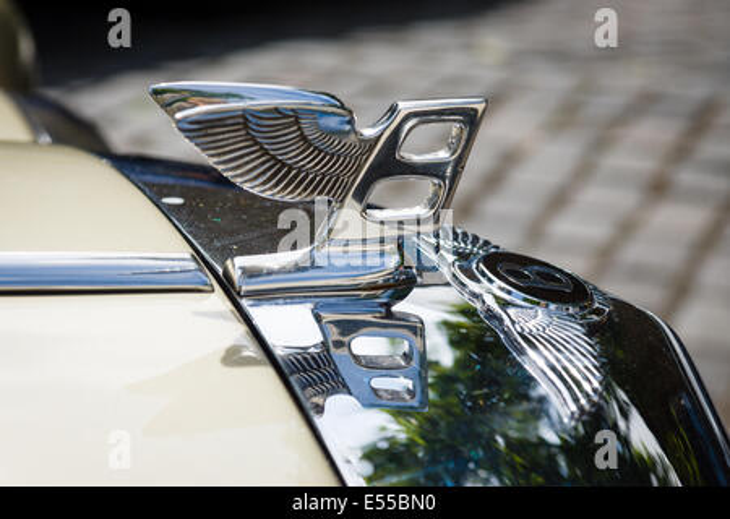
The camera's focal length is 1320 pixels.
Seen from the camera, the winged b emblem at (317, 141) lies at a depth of 19.0 in.
